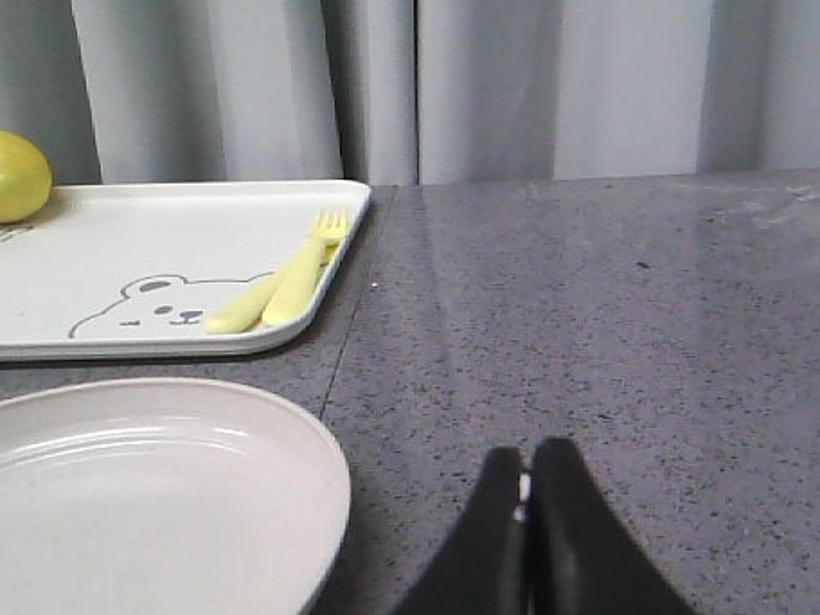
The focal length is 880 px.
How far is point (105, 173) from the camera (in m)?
0.72
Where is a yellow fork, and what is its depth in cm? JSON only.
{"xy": [301, 283], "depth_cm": 49.7}
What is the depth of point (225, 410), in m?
0.36
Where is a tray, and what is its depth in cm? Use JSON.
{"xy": [81, 279], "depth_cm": 53.7}
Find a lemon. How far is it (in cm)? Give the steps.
Position in the image: (0, 175)
Opposite edges: (4, 130), (4, 223)
Apparent size = 223 - 130 = 93 px
Real size ≈ 6.5 cm
Distance from the camera = focal length * real size / apparent size = 880 * 6.5 / 93 = 61.5 cm
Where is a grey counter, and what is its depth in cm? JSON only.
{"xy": [763, 380], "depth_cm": 41.2}
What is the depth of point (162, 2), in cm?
69.1
